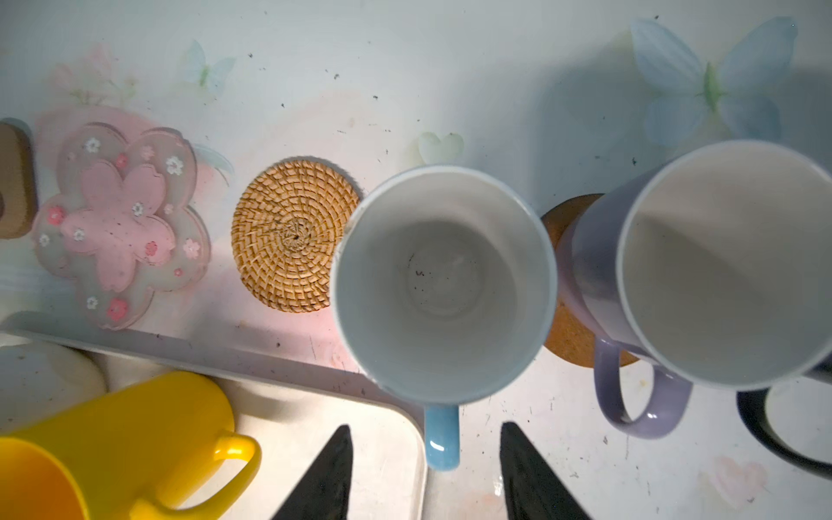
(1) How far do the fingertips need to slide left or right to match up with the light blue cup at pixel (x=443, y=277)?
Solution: 0.6 in to the right
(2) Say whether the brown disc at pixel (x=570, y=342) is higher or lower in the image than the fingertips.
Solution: higher
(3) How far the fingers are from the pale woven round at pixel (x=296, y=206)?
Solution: ~7.4 in
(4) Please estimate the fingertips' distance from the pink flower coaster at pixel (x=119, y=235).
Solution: ~11.8 in
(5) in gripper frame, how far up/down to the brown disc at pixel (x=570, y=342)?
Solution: 1.7 in down
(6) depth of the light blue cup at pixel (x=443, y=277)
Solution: ~8.4 in
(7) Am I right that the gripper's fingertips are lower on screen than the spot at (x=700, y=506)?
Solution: no
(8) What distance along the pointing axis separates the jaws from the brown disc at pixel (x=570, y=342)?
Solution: ~3.9 in
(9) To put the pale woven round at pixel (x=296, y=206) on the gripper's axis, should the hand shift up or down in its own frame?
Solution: up
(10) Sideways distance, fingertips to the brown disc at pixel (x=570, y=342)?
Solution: 4.0 in to the right
